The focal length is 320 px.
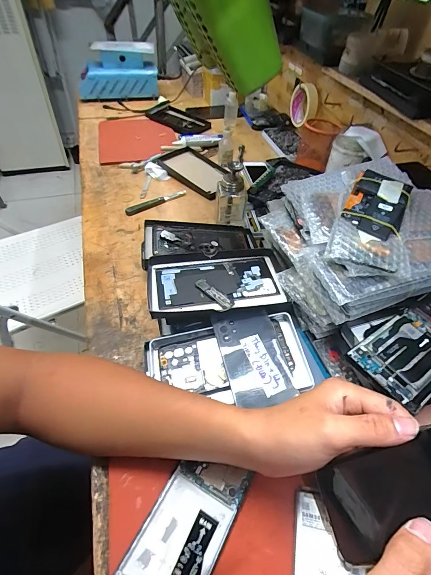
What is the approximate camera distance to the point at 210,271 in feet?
1.496

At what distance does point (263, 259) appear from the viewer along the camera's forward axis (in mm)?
474

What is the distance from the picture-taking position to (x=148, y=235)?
52.9 cm

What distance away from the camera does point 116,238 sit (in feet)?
1.822

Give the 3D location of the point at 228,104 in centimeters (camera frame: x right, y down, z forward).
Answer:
(3.7, -50.5, 88.7)

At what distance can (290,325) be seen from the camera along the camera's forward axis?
0.410 meters

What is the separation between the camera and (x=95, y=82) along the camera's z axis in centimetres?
89.9

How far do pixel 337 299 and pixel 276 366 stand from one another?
0.335ft

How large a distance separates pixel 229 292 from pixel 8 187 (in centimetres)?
167.0

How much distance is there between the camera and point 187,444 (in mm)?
284

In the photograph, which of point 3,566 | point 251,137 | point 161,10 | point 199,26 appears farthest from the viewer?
point 161,10

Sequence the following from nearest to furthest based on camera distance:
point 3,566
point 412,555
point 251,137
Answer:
point 412,555, point 3,566, point 251,137

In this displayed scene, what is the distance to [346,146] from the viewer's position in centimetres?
60.6

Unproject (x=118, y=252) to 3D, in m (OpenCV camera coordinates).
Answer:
(-0.163, -0.058, 0.541)

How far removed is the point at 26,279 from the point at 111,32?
3.513ft

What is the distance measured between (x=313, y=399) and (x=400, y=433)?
63mm

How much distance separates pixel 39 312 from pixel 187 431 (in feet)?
2.114

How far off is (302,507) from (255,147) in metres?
0.752

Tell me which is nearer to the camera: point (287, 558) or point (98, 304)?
point (287, 558)

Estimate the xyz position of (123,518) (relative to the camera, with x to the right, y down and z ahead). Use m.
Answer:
(-0.084, 0.213, 0.296)

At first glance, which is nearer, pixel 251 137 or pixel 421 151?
pixel 421 151

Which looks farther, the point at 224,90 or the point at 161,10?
the point at 161,10

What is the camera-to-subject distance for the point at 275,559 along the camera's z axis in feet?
0.925
